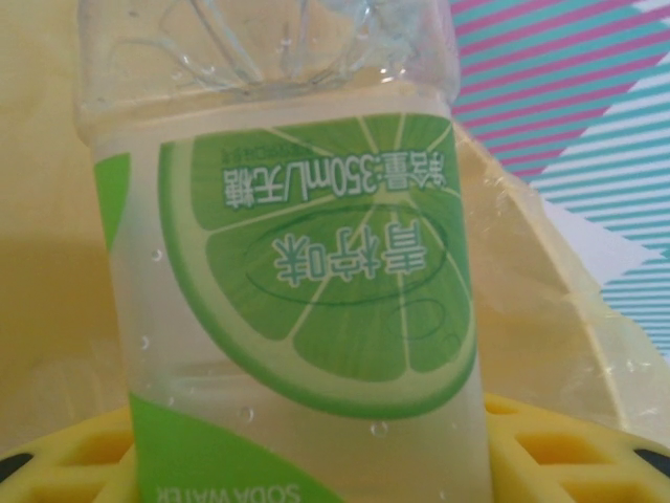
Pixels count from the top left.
[INFO] distance to pixel 468,130 minus distance to pixel 407,102: 13.9 cm
[INFO] pixel 618,311 distance to camera: 26.9 cm
[INFO] pixel 586,218 distance from lens: 21.9 cm
[INFO] pixel 296,417 depth: 5.4 cm
[INFO] dist pixel 468,130 to pixel 586,218: 8.5 cm
[INFO] pixel 655,260 observed depth: 22.9 cm
